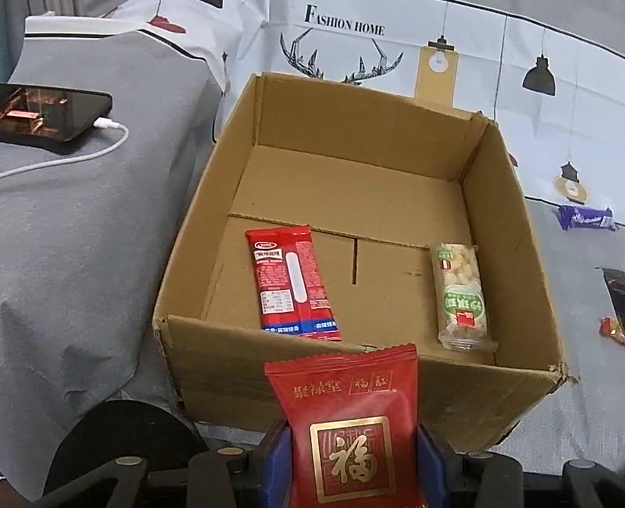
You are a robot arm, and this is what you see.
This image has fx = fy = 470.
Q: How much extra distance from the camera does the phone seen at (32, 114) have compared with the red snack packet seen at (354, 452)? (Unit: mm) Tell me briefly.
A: Depth difference is 207 millimeters.
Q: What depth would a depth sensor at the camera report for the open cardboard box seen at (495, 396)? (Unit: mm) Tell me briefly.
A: Depth: 296 millimeters.
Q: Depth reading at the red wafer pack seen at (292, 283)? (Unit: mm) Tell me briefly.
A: Roughly 419 millimeters from the viewpoint.
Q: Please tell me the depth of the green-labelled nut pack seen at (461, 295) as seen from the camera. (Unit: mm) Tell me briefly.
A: 408 millimeters.
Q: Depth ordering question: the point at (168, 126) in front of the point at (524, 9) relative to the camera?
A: yes
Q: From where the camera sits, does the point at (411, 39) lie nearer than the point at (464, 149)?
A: no
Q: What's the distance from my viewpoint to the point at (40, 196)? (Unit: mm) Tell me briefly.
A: I'd say 310 millimeters.
